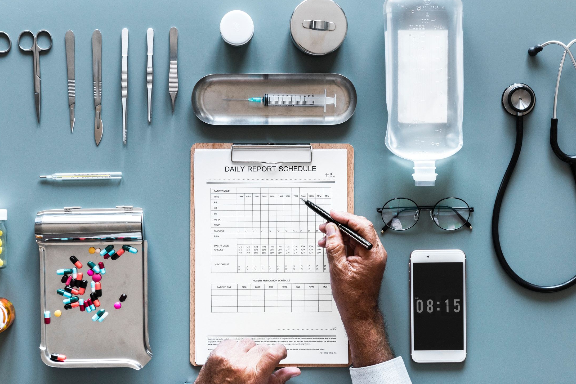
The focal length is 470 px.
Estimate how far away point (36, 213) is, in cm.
64.0
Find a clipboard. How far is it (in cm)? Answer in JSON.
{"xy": [259, 157], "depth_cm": 63.8}
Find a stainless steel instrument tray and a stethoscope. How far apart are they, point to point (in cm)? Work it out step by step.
Stainless steel instrument tray: at (270, 84), depth ≈ 63.5 cm
Stethoscope: at (521, 108), depth ≈ 63.5 cm
Difference in the image plane ≈ 34.0 cm
Depth difference = 63.5 - 63.5 = 0.0 cm
Distance = √(difference in the image plane² + depth difference²) = √(34.0² + 0.0²) = 34.0 cm
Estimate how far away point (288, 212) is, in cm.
64.2
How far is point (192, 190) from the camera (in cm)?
63.9
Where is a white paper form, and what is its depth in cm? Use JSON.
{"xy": [267, 254], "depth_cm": 64.1}
